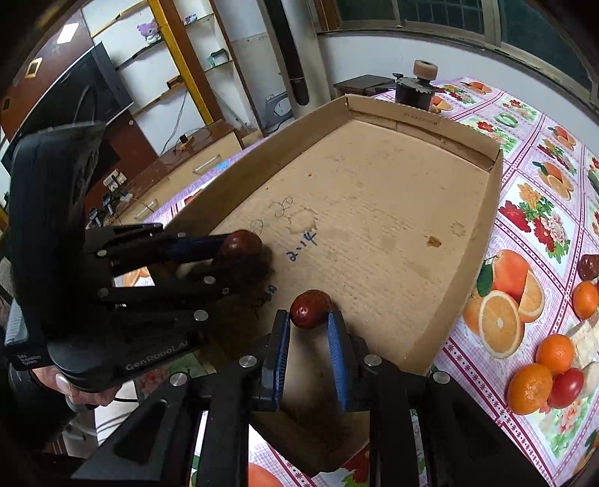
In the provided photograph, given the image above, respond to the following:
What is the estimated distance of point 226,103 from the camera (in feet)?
5.183

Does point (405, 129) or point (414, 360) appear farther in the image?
point (405, 129)

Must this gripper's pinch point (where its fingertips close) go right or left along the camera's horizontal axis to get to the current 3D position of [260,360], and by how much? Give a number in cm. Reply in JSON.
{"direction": "left", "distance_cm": 1.8}

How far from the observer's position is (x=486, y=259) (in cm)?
14.0

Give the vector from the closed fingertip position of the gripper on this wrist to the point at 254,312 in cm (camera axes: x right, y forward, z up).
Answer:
(-3.6, 2.4, -0.1)

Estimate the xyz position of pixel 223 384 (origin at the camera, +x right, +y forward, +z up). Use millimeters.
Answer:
(-27, 65, -42)

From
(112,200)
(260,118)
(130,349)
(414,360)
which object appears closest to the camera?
(130,349)

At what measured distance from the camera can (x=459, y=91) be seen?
310mm

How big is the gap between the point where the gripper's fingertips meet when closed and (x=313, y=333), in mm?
14

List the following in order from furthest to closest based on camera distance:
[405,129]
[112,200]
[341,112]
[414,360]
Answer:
[112,200], [341,112], [405,129], [414,360]

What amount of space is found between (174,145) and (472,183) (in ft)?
6.930

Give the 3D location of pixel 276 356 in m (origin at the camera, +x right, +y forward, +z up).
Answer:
(-0.011, 0.083, -0.038)

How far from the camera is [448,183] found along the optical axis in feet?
0.595

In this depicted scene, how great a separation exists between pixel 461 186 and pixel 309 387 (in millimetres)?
214

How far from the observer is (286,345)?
98 millimetres

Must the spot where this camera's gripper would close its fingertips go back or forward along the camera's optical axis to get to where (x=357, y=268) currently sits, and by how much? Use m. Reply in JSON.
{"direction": "forward", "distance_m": 0.026}

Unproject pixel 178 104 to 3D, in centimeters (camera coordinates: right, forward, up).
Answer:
(-103.0, 134.9, 124.4)

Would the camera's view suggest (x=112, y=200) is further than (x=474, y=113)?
Yes

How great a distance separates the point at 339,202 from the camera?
0.625ft

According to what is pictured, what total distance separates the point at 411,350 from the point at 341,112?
0.278m

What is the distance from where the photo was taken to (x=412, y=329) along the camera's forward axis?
12.7 cm

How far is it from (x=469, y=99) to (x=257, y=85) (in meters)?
1.890

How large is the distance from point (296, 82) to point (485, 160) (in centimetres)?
178.4

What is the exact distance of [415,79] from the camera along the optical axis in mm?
234

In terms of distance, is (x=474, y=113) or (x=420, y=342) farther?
(x=474, y=113)

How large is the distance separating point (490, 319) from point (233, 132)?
5.795 feet

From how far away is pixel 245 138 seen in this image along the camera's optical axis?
175.7cm
